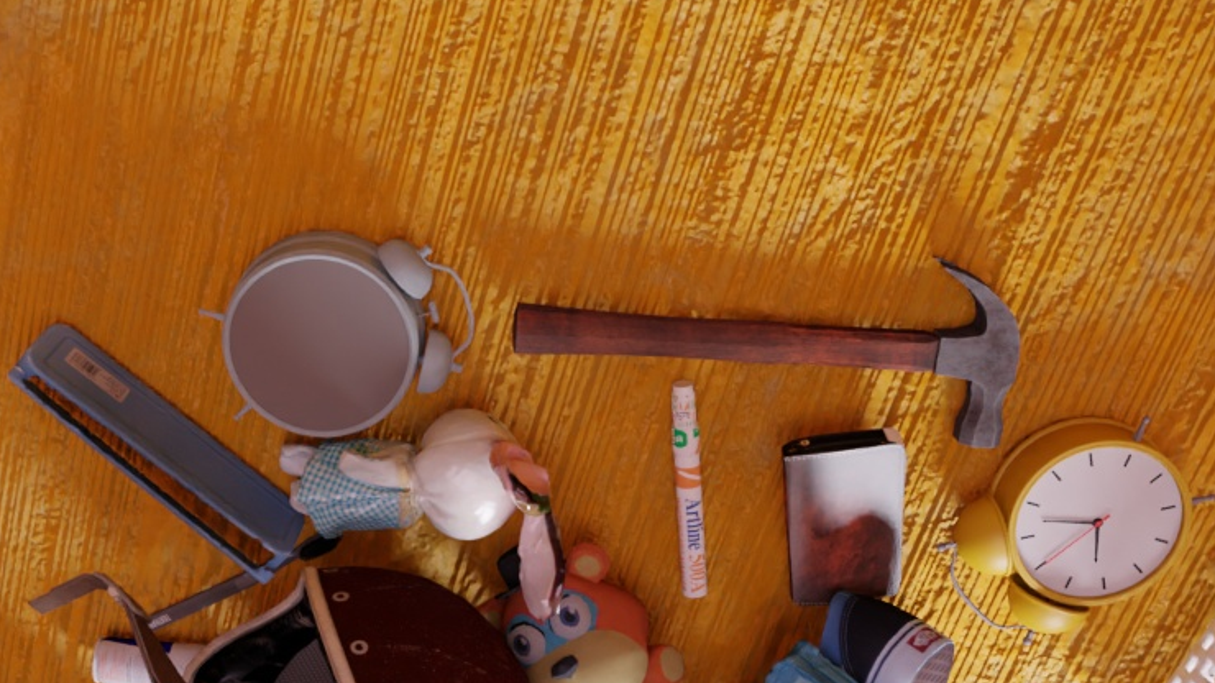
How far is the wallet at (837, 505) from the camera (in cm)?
93.9
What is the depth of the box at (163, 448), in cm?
95.5
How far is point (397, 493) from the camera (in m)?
0.885
